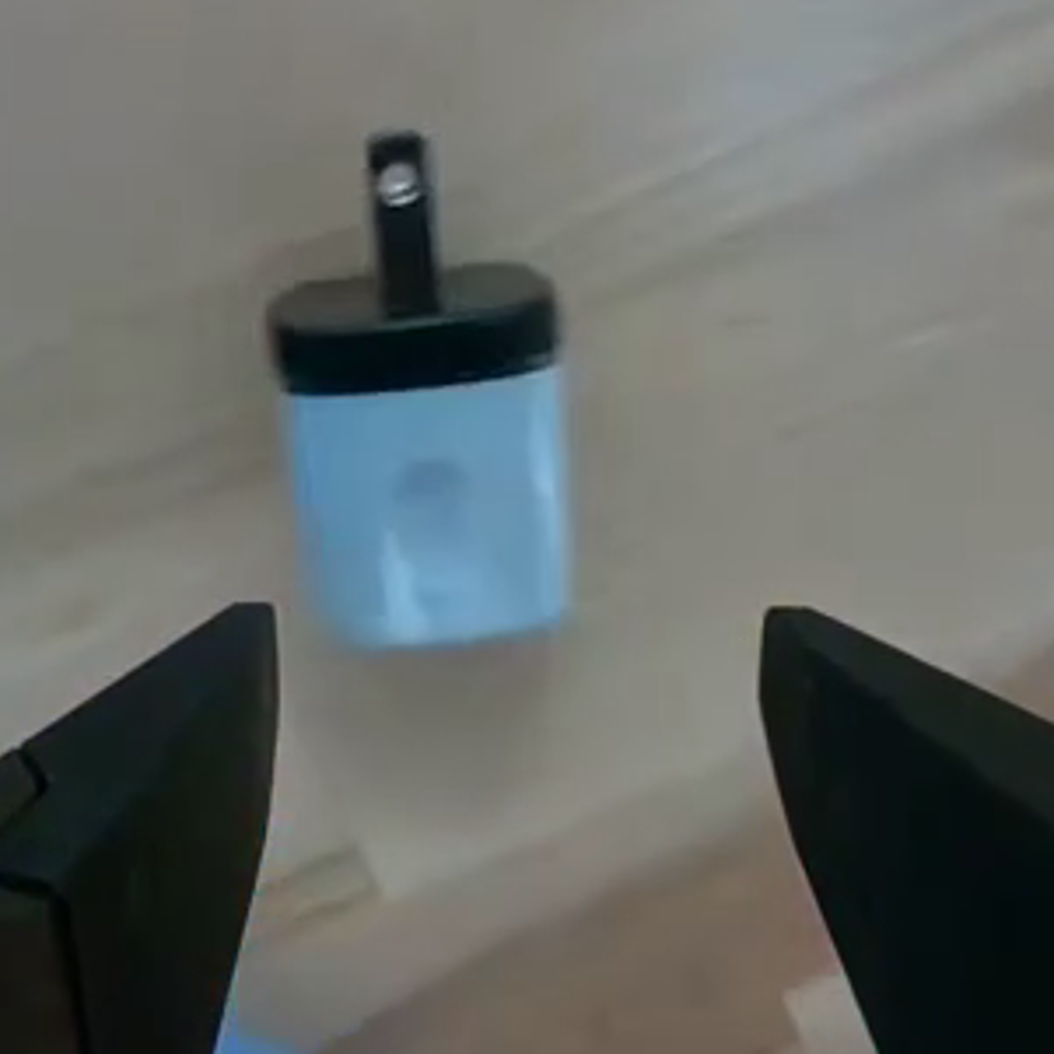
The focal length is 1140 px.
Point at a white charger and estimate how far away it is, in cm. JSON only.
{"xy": [425, 463], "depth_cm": 11.2}
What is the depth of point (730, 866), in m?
0.164
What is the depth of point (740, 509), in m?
0.148
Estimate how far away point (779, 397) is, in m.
0.144
